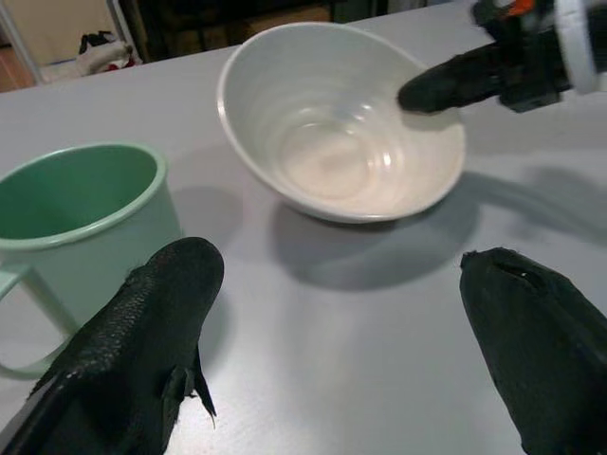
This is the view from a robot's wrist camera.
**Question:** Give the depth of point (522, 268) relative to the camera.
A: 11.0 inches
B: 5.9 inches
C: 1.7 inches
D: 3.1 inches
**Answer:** D

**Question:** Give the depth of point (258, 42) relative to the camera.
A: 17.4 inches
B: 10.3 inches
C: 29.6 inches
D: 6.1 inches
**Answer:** B

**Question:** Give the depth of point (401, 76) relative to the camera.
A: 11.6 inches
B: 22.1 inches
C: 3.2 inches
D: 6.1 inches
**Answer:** A

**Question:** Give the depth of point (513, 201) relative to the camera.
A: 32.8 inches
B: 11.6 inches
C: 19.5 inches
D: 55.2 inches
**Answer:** B

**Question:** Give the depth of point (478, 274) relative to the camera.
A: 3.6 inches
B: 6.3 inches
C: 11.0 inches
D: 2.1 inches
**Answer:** A

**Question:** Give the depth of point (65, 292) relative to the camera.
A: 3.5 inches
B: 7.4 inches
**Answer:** B

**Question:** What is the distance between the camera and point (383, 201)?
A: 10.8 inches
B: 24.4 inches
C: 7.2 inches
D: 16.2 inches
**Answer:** A

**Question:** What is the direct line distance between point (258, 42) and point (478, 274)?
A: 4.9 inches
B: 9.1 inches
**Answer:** B

